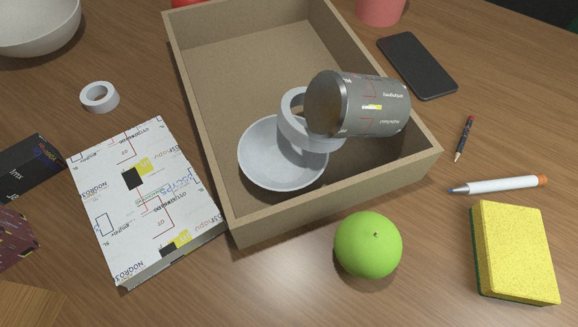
the marker located at [501, 184] camera range = 416 mm
range delta the pencil located at [463, 137] minus the can located at [355, 105] = 138 mm
the point at [399, 65] camera range = 537 mm
